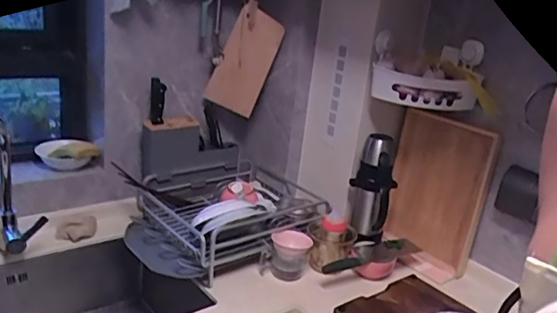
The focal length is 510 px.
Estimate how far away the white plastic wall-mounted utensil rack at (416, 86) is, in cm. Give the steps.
Edges: (371, 81), (476, 101)
True span ≈ 25.7 cm
Apparent span = √((476 - 371)² + (101 - 81)²) = 107 px
Distance from the camera = focal length × true span / apparent span = 510 × 25.7 / 107 = 122.5 cm
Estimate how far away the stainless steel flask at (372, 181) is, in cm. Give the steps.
Edges: (374, 133), (374, 241)
True span ≈ 28.1 cm
Apparent span = 241 - 133 = 108 px
Distance from the camera = focal length × true span / apparent span = 510 × 28.1 / 108 = 132.7 cm
